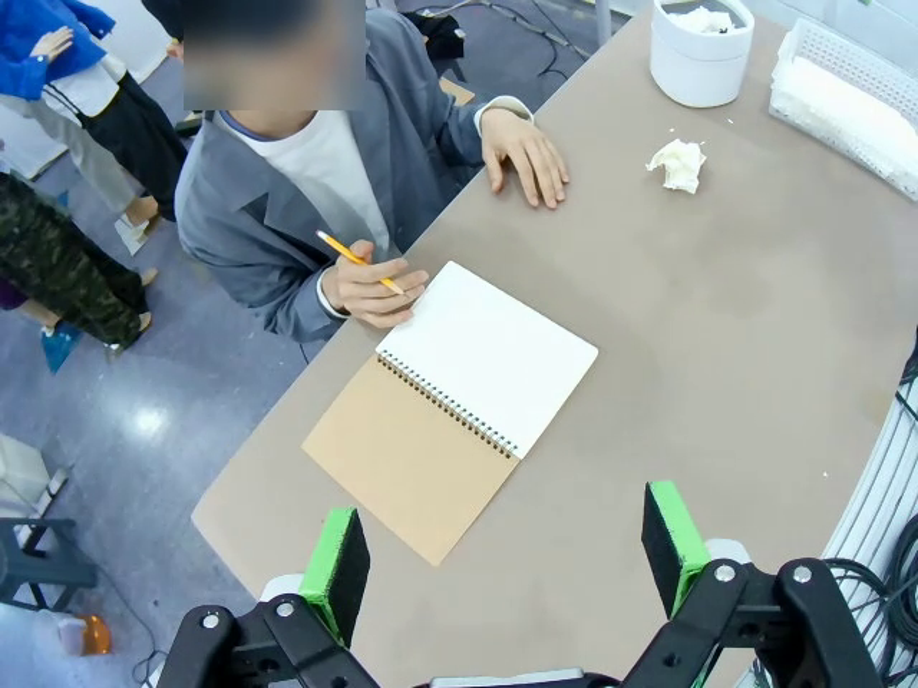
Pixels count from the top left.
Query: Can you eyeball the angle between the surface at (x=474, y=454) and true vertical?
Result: About 90 deg.
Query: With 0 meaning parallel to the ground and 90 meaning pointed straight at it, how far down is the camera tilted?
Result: About 66 deg.
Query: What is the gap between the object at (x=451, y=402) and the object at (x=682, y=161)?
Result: About 9.2 in.
